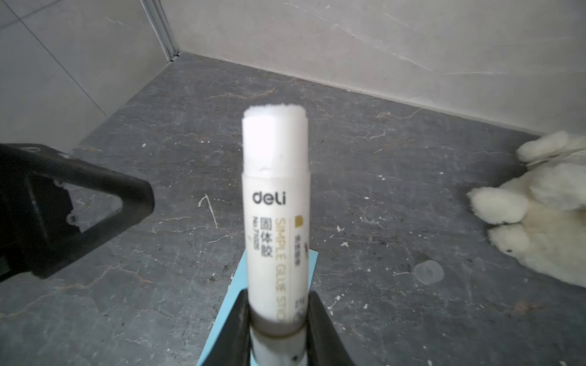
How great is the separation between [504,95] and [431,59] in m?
0.160

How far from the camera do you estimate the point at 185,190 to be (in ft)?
1.264

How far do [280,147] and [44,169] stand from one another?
12.0 cm

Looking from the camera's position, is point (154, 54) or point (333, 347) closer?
point (333, 347)

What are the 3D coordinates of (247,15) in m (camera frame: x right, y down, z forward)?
(-0.081, -0.389, 0.507)

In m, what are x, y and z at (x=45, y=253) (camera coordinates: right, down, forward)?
(-0.122, 0.034, 0.107)

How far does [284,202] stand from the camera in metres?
0.067

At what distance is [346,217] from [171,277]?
0.945 feet

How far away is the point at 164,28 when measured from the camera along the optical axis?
625mm

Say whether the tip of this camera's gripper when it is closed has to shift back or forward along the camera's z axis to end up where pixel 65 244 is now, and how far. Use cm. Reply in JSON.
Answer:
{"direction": "forward", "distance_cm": 1.8}

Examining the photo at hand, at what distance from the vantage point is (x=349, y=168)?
1.282 ft

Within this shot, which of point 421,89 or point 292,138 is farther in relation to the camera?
point 421,89

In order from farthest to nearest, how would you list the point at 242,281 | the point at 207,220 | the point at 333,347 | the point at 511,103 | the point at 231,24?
the point at 231,24
the point at 511,103
the point at 207,220
the point at 242,281
the point at 333,347

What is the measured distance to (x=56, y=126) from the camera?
0.487 m

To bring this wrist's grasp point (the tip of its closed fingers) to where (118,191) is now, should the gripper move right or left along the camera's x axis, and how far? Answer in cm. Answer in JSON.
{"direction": "left", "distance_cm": 7.6}

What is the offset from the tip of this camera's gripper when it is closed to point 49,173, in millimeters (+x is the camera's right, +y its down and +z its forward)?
(-111, -55, 5)

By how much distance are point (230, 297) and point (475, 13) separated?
1.915ft

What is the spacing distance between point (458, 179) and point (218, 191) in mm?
435

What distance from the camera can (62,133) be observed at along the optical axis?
1.637ft

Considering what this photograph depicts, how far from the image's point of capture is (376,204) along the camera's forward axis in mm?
352

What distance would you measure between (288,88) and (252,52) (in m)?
0.161

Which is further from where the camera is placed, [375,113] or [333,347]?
[375,113]

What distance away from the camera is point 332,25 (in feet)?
1.465

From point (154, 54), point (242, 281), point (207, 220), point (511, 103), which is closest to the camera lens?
point (242, 281)

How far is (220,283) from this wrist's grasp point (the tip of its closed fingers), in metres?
0.242

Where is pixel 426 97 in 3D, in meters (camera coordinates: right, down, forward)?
(0.337, -0.185, 0.471)

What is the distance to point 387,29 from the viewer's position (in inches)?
16.19
